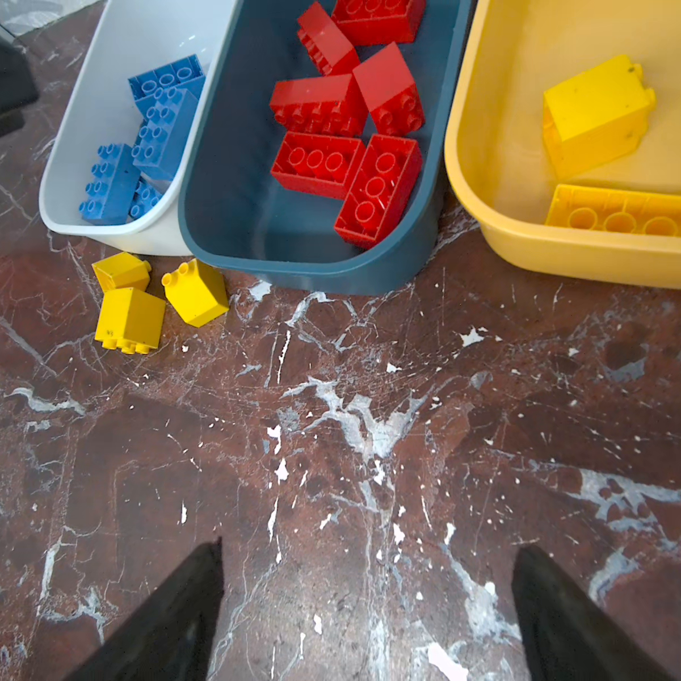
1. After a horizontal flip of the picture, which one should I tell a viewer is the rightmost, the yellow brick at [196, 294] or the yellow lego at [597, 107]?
the yellow brick
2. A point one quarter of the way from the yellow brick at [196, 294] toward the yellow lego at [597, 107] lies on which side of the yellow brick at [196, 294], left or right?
right
